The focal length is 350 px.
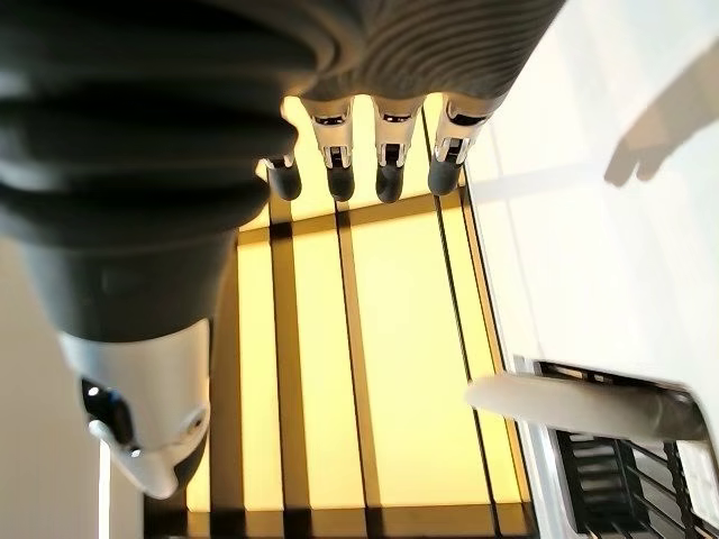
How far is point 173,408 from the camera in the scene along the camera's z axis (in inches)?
3.01

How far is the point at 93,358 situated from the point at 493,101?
0.361ft

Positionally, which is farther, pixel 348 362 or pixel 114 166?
pixel 348 362

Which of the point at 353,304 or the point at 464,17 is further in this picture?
the point at 353,304

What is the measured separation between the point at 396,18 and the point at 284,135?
3.0 centimetres

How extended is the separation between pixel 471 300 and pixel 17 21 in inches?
31.02

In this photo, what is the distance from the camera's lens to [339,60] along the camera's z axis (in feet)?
0.20

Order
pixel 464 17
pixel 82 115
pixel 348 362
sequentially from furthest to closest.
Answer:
1. pixel 348 362
2. pixel 464 17
3. pixel 82 115

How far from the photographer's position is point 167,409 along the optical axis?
0.08 metres

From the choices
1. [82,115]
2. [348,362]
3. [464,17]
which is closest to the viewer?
[82,115]

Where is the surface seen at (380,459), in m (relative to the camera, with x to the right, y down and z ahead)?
(0.080, 0.368, 0.755)

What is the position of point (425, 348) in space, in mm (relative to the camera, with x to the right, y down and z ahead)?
(180, 135, 770)

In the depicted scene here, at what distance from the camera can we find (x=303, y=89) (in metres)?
0.07

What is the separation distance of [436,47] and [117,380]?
0.09 meters

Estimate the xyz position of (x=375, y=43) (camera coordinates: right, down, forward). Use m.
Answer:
(0.006, -0.047, 0.069)

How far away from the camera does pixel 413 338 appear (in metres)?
0.78

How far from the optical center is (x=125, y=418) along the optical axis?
0.242 feet

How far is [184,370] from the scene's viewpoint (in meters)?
0.07

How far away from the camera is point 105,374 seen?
2.65 inches

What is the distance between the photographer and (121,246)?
53 millimetres

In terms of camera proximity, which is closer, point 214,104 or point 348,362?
point 214,104
